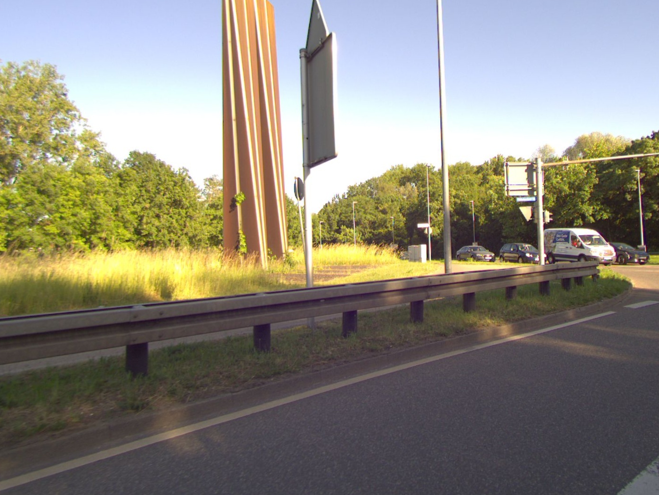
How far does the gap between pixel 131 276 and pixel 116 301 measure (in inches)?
59.7

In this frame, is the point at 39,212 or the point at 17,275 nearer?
the point at 17,275

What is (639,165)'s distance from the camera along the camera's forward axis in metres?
47.2

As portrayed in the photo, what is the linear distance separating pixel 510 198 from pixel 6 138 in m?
71.1

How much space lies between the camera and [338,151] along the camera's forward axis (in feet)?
19.9

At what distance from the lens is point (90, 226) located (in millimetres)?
50794

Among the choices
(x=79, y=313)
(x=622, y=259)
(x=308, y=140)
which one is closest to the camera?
(x=308, y=140)

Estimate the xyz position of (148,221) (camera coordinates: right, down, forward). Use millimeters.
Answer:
(-27215, -3781, 71409)

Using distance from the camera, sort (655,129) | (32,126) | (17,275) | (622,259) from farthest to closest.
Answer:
1. (32,126)
2. (655,129)
3. (622,259)
4. (17,275)

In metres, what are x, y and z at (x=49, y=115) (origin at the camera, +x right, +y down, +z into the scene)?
(-38.03, -17.28, 64.68)

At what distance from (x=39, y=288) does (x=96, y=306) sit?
3.65ft

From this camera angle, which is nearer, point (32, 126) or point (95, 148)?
point (32, 126)

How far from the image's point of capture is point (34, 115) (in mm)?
58803

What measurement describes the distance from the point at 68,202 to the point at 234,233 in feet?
119

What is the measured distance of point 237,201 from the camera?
61.6 feet

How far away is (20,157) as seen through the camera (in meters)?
60.3

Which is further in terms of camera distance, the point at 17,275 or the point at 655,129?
the point at 655,129

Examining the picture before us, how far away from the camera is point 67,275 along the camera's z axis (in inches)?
399

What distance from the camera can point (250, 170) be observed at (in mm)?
18673

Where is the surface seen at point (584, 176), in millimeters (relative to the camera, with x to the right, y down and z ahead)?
(28304, -7624, 50428)

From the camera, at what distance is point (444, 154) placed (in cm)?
938

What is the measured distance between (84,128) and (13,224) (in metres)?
30.3

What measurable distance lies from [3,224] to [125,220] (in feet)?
39.6
